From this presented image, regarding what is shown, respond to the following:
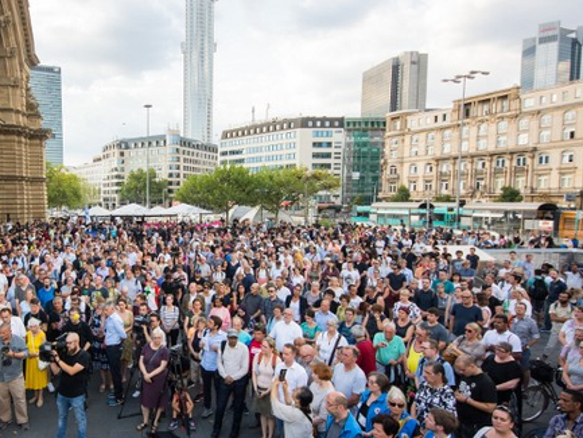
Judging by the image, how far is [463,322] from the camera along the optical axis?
10646mm

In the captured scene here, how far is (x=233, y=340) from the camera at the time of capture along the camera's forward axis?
24.9 ft

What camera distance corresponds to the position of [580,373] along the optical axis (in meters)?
8.25

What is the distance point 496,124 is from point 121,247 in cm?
7175

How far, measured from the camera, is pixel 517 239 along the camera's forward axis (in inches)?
1557

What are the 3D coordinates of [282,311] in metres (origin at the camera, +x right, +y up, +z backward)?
(-0.30, -1.70, -8.95)

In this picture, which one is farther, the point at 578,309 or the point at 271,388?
the point at 578,309

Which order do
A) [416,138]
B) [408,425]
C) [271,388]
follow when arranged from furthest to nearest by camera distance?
[416,138]
[271,388]
[408,425]

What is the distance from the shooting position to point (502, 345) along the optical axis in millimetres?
7989

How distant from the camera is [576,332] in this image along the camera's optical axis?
30.4 feet

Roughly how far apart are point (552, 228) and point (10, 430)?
137ft

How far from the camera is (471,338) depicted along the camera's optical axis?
8537 mm

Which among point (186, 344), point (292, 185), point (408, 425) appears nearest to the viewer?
point (408, 425)

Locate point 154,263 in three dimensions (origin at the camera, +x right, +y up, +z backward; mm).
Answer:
(-4671, -1496, -15259)

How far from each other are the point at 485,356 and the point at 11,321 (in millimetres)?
7542

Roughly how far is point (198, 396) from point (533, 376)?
18.8 feet

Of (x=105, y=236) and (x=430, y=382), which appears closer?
(x=430, y=382)

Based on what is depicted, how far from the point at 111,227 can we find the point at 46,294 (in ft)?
98.1

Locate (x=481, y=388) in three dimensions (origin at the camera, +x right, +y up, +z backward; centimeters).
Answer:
(230, -224, -717)

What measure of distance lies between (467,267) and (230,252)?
839cm

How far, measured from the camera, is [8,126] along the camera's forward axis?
106ft

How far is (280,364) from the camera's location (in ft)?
25.0
